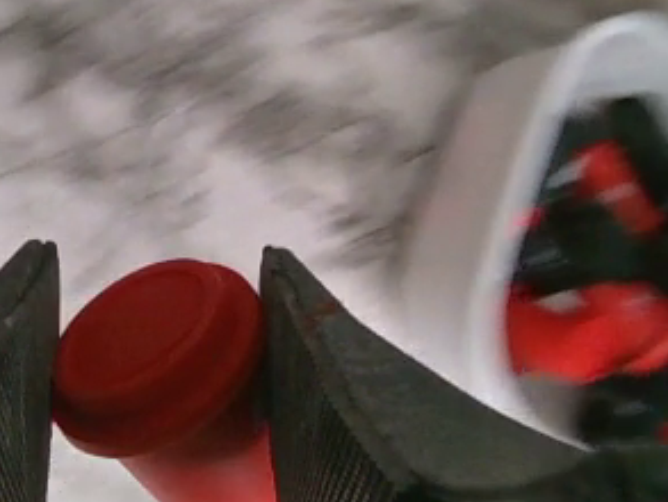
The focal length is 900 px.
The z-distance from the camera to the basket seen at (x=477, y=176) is 13.1in.
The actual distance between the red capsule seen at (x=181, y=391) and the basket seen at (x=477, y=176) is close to 8.9in.
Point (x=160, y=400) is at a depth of 4.9in.
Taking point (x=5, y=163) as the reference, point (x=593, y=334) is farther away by 3.5in.
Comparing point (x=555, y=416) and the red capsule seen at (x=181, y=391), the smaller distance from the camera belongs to the red capsule seen at (x=181, y=391).
